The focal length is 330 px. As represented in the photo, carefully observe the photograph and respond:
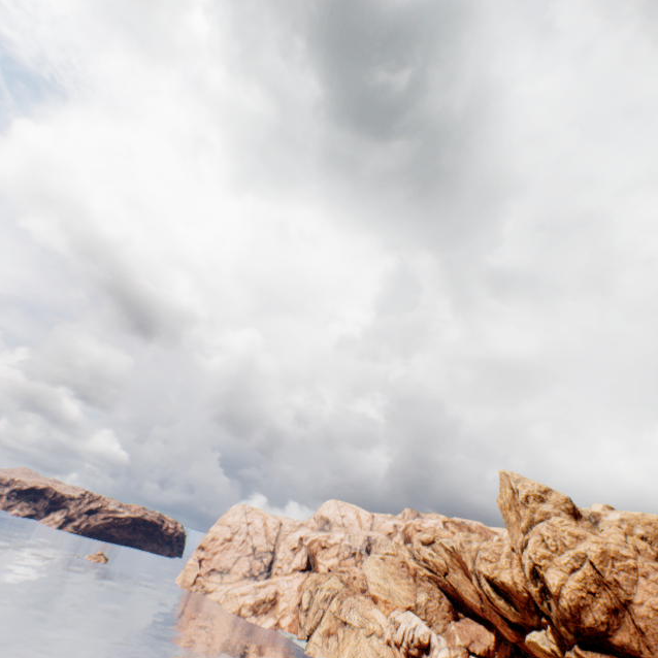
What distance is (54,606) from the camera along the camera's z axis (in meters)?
61.0

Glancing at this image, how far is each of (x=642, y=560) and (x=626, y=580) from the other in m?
4.57

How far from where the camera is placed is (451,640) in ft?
236

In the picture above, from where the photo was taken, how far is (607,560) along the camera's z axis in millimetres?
45947

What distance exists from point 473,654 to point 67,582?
92137 millimetres

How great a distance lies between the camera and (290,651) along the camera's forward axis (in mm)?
76673

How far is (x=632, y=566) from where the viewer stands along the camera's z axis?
1796 inches

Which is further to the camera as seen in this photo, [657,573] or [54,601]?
[54,601]

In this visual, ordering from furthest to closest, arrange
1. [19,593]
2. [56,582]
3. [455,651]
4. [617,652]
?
[56,582], [455,651], [19,593], [617,652]

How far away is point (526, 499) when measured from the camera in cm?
6064

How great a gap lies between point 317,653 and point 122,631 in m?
45.5

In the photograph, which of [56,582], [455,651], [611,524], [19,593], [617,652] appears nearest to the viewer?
[617,652]

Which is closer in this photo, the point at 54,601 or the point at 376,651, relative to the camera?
the point at 54,601

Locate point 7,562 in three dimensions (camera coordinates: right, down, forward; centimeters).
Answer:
(-7533, 5535, 7694)

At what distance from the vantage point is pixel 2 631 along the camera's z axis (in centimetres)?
4762

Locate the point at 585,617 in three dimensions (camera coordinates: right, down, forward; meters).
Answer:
(34.72, 39.40, 44.43)

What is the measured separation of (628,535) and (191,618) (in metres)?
92.7

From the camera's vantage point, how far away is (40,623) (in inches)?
2103

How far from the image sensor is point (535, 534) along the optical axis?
55553 millimetres

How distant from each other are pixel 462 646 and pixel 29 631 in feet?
260

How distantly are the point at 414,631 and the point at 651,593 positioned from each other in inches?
2167

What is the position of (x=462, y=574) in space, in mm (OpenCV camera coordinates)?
(31981, 59525, 78618)
